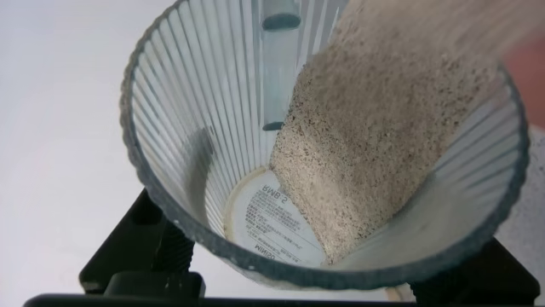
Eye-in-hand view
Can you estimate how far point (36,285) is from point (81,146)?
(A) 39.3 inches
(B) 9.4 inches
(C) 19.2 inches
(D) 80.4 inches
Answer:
B
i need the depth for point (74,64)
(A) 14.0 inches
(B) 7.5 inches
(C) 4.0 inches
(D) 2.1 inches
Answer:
A
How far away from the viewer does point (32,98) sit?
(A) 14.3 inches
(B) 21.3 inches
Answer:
A
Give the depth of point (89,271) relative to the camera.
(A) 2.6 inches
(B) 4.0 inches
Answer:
A
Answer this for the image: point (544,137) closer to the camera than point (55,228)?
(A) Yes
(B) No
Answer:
A
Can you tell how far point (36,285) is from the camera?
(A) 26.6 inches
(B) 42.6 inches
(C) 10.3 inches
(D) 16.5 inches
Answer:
D
